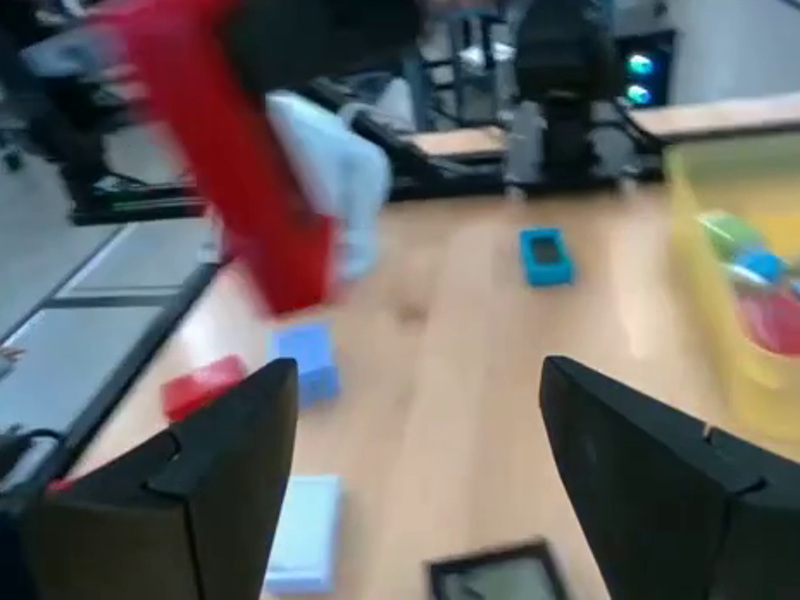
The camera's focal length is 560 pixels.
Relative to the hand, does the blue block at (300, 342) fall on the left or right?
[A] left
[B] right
A

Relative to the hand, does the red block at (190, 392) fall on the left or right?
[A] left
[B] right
A

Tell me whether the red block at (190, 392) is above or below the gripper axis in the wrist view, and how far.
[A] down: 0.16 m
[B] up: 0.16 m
A

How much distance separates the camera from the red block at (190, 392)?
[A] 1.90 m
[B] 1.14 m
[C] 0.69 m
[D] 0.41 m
D

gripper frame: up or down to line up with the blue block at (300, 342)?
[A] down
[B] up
A

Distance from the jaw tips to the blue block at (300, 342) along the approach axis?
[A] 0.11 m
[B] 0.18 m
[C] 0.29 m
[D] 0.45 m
C

